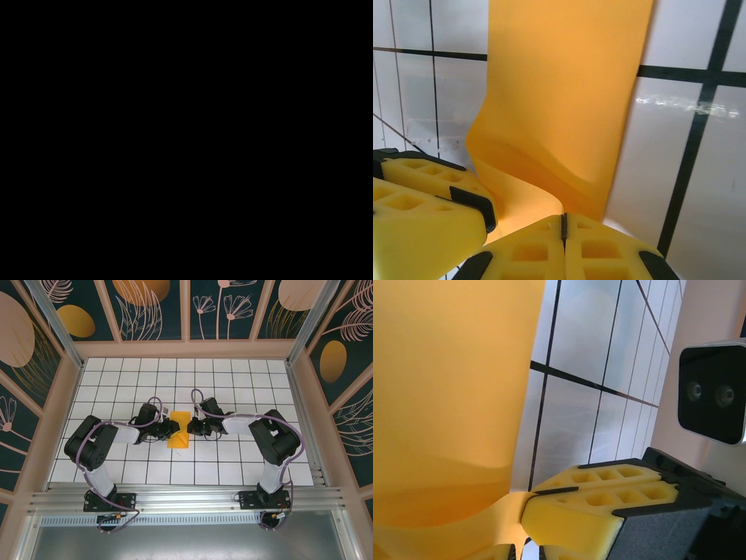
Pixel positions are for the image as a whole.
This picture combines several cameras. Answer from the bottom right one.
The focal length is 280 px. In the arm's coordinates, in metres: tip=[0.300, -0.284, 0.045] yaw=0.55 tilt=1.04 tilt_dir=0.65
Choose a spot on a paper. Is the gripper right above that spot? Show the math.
Paper: pixel (417, 388)
Spot straight below the gripper: (486, 540)
Offset right in the image: about -0.007 m
Offset up in the image: about 0.054 m
Image right, in the arm's axes = (cos(yaw), sin(yaw)) = (cos(0.55), sin(0.55)) = (0.853, 0.523)
Image up, in the arm's axes = (-sin(yaw), cos(yaw)) = (-0.523, 0.853)
Move = offset right * image right + offset up * image up = -0.007 * (0.853, 0.523) + 0.054 * (-0.523, 0.853) = (-0.034, 0.042) m
Target = tip + move = (0.300, -0.284) + (-0.034, 0.042) = (0.266, -0.242) m
Length of the move = sqrt((-0.034)^2 + 0.042^2) = 0.054 m
Lined up (within 0.02 m)? 0.054 >= 0.02, so no
